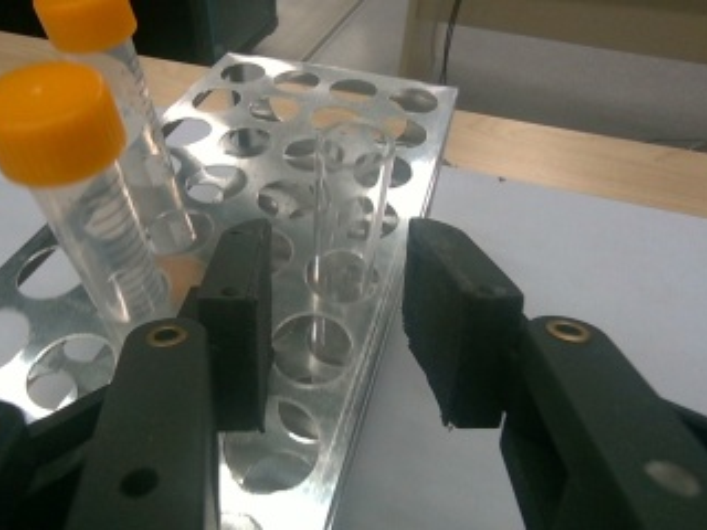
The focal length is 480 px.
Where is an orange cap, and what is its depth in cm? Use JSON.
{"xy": [45, 115], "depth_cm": 7.2}
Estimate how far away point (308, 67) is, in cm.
19.9
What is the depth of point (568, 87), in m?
1.759
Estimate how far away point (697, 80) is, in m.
1.787
